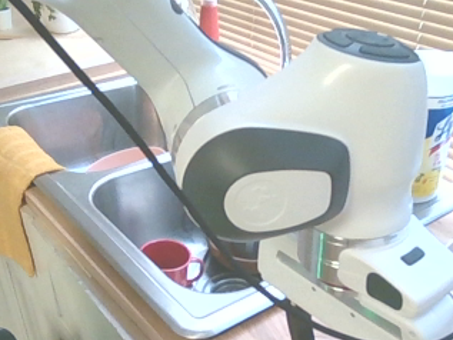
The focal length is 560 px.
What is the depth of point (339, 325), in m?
0.490
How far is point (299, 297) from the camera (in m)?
0.522
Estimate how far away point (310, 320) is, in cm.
55.7
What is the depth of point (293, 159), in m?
0.340
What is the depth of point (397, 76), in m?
0.342
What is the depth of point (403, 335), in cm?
43.0
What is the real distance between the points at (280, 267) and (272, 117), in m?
0.207
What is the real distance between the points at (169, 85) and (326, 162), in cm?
15.1
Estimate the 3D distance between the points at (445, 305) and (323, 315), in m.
0.114
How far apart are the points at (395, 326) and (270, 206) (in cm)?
15.7
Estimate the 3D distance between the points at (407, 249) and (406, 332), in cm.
6.3
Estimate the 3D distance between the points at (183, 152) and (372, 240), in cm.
15.0
